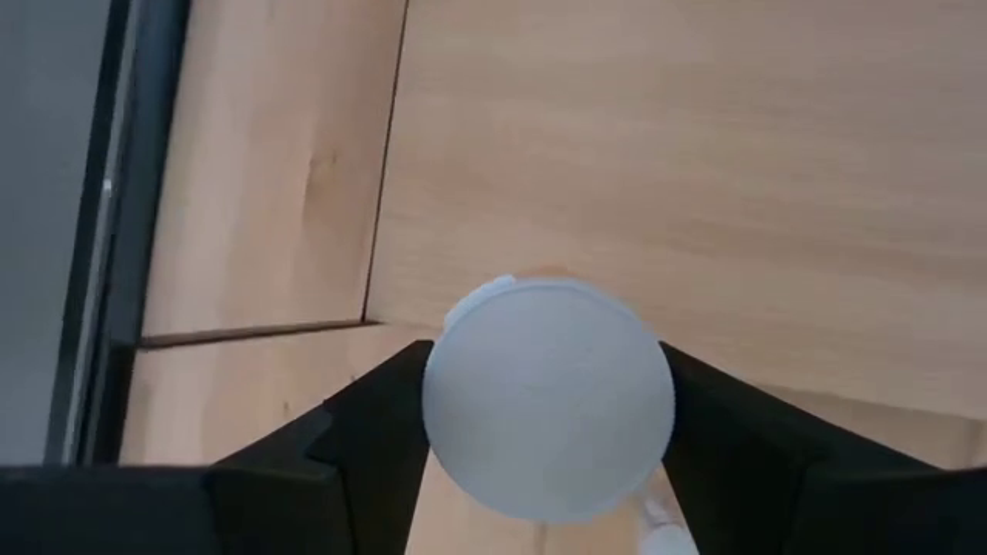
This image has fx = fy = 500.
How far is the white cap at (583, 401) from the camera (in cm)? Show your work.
Physical span ~ 4.2 cm
Edge pixels: (424, 394), (672, 406)
Span in pixels = sqrt((672 - 424)**2 + (406 - 394)**2) = 248 px
Depth = focal length * physical span / span in pixels = 500 * 4.2 / 248 = 8.5 cm
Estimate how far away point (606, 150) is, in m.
0.228
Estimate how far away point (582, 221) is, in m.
0.231
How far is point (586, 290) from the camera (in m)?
0.084
